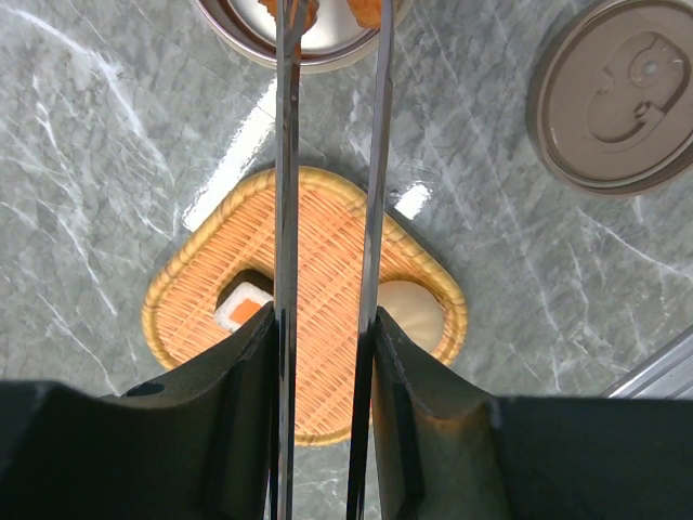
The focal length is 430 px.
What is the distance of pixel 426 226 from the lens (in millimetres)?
294

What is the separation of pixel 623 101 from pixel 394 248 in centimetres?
16.4

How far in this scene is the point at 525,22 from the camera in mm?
240

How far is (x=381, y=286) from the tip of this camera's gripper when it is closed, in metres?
0.139

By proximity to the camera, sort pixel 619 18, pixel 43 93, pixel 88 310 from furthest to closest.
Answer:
pixel 88 310 > pixel 43 93 > pixel 619 18

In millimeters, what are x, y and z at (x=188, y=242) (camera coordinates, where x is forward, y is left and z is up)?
(273, 101, 13)

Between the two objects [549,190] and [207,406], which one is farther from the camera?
[549,190]

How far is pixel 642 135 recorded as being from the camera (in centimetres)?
25.9

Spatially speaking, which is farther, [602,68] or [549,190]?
[549,190]

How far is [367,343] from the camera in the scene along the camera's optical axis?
0.127m

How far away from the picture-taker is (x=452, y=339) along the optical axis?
30.7 cm

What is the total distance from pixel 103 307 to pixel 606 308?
1.266ft

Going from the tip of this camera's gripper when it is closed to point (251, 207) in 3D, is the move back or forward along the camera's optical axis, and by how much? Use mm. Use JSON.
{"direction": "forward", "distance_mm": 117}

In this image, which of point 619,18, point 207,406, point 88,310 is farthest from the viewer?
point 88,310

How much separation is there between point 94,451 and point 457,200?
27.0 cm

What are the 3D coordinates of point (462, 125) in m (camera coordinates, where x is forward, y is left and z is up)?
(0.264, -0.074, 0.086)

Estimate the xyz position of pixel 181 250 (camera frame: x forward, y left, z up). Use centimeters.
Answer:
(27.5, 10.7, 0.8)

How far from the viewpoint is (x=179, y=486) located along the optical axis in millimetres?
62

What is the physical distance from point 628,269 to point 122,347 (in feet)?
1.289

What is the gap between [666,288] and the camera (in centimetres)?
31.5

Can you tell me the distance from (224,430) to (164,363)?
0.265 meters

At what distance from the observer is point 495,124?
0.264 meters

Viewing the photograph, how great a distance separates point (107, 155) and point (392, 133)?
0.604 feet

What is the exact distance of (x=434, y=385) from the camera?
0.079 m

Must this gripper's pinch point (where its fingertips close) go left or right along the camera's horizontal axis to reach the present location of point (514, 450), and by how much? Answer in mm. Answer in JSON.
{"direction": "right", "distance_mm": 19}

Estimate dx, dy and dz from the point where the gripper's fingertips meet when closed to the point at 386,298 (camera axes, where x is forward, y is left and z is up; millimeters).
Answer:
(128, -33, -6)

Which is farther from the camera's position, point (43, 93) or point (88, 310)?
point (88, 310)
